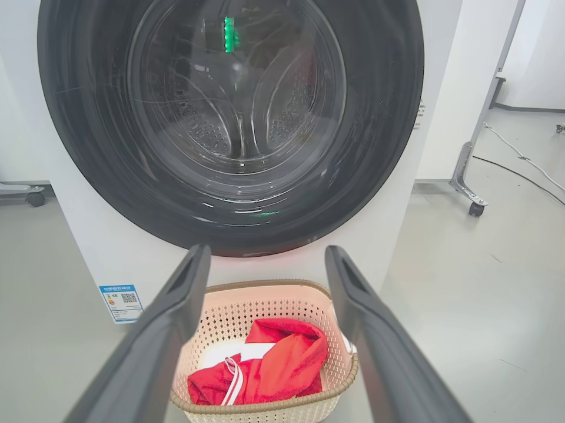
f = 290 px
Find the difference in distance from the camera, point (145, 272) versus point (83, 46). (Unit: cm)
20.2
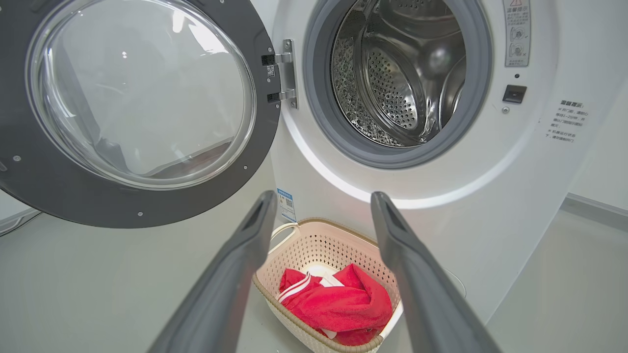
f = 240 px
Find the difference in distance from the camera, point (337, 169) versus point (504, 25). (Unit: cm)
26.1
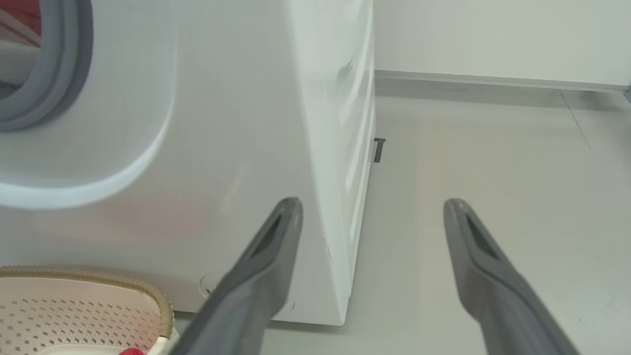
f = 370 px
Find the difference in distance from the camera, the white washing machine near (240, 95) versus point (285, 246). (Unit: cm)
15.7
